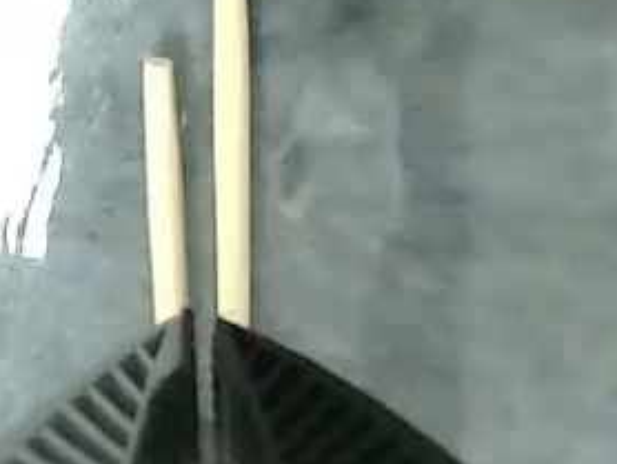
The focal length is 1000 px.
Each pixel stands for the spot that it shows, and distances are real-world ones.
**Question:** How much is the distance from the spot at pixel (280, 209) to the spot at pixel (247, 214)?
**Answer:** 6 mm.

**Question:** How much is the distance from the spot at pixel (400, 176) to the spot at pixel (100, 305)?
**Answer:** 58 mm.

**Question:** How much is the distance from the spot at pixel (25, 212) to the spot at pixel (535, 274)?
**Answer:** 89 mm.

